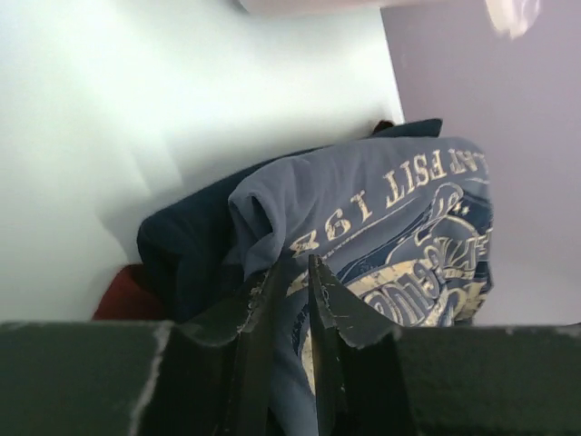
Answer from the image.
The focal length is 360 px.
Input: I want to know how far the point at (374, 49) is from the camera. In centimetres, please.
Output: 27.1 centimetres.
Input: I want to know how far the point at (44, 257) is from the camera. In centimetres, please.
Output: 9.7 centimetres.
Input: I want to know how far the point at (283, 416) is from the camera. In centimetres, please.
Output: 12.3 centimetres.
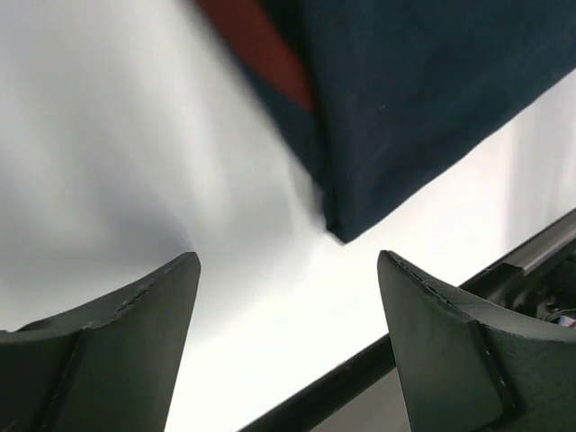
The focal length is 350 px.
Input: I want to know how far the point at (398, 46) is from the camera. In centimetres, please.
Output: 17.0 centimetres.
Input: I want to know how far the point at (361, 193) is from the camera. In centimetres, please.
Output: 18.0 centimetres.
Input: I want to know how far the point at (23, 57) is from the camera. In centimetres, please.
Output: 10.6 centimetres.
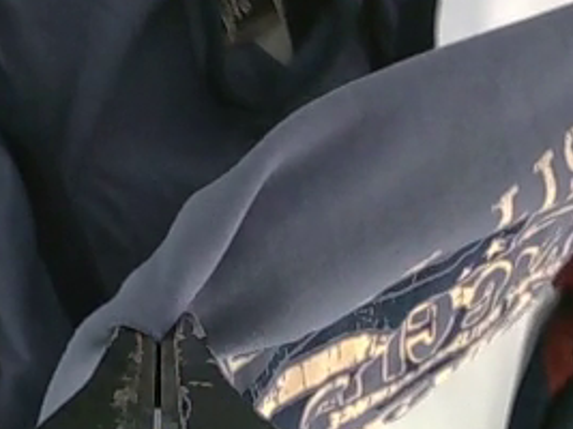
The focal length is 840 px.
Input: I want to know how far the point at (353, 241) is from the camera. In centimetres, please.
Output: 17.4 centimetres.
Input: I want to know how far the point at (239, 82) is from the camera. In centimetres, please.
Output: 29.3 centimetres.
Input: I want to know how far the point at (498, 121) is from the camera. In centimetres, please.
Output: 20.0 centimetres.
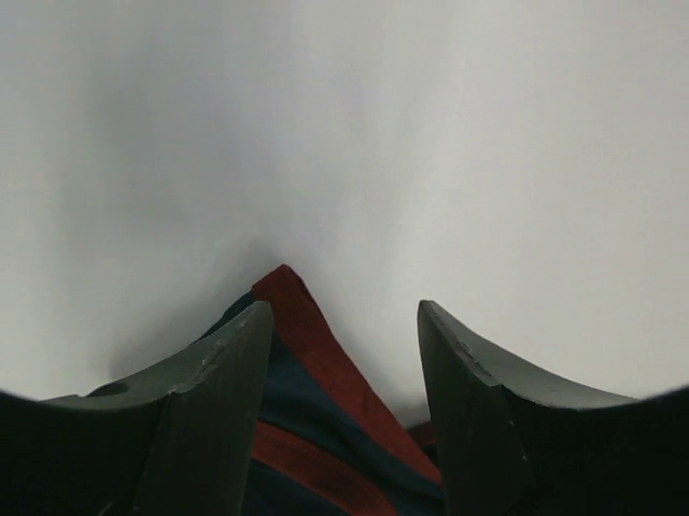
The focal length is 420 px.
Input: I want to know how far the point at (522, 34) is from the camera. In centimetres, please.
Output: 18.9 centimetres.
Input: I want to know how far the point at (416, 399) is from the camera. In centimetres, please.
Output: 22.8 centimetres.
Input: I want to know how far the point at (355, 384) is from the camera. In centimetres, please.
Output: 20.7 centimetres.
